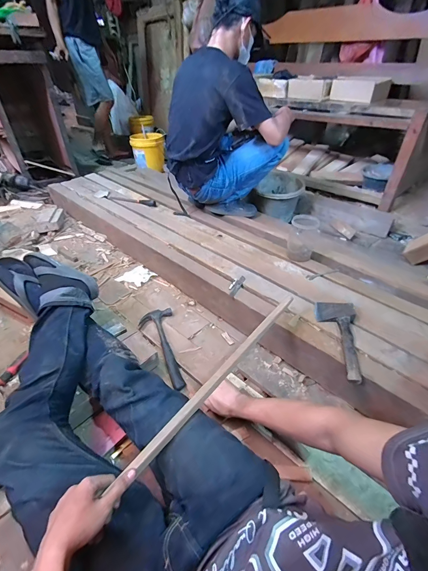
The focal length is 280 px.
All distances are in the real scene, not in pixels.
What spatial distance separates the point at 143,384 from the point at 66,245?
116.9cm

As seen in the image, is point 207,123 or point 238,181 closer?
point 207,123

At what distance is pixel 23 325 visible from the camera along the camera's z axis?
1032 millimetres

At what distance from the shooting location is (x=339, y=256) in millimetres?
1180

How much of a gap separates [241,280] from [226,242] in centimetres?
30.6

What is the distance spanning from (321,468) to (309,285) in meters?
0.552

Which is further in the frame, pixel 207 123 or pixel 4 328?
pixel 207 123

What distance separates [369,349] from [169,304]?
2.272ft

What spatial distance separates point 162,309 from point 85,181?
4.676 feet

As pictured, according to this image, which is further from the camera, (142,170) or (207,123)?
(142,170)

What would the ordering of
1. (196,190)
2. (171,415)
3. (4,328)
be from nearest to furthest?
1. (171,415)
2. (4,328)
3. (196,190)

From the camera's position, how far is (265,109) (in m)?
1.141

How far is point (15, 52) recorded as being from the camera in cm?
171.6

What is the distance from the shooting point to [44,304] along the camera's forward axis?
786 millimetres

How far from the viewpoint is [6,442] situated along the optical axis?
0.481 meters

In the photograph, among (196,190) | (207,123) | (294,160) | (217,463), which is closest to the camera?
(217,463)

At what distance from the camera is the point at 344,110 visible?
179.8 cm

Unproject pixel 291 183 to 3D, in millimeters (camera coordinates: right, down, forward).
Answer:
(473, -622, 1714)

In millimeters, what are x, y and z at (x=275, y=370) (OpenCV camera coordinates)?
(189, 264, 858)

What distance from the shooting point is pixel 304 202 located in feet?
5.535

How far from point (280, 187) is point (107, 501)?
68.51 inches

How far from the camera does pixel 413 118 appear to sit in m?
1.444

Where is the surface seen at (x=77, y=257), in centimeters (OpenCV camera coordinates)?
(-68.1, -13.9, 140.1)
